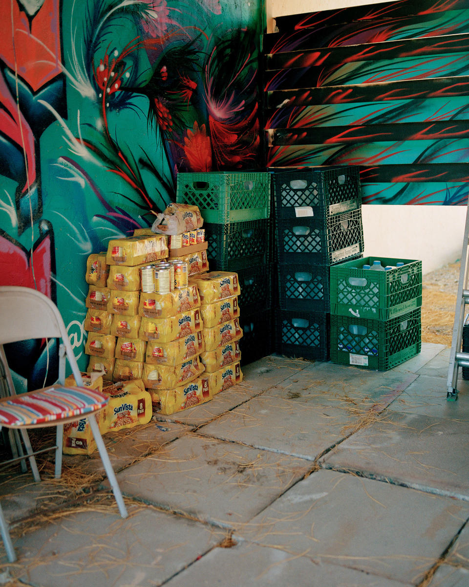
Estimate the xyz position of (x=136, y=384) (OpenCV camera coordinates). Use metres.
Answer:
(-0.68, 0.63, 4.22)

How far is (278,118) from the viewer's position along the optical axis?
6383mm

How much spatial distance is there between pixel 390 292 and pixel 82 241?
2.51 metres

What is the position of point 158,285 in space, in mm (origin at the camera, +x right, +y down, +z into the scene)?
(-529, -52, 4207)

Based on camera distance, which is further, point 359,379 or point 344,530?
point 359,379

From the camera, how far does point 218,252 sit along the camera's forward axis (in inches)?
201

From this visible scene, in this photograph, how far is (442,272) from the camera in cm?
973

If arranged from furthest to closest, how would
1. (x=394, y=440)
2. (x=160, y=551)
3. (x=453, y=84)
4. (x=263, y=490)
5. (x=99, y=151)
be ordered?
(x=453, y=84) → (x=99, y=151) → (x=394, y=440) → (x=263, y=490) → (x=160, y=551)

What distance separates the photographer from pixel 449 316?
7.13 metres

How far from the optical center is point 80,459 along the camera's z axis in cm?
366

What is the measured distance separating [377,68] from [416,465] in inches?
154

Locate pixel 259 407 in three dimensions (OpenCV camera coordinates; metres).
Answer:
(0.18, 0.83, 4.46)

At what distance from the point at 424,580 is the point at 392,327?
2912 mm

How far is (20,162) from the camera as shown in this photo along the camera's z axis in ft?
12.9

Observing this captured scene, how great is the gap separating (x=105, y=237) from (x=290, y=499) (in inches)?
97.6

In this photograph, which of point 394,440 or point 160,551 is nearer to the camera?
point 160,551

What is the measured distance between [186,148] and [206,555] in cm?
371

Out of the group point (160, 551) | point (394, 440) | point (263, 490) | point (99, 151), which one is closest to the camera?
point (160, 551)

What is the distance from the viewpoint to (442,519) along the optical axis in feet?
9.61

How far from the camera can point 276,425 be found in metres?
4.09

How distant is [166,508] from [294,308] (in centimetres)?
290

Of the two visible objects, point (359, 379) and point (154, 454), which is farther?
point (359, 379)

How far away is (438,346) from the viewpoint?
5977mm
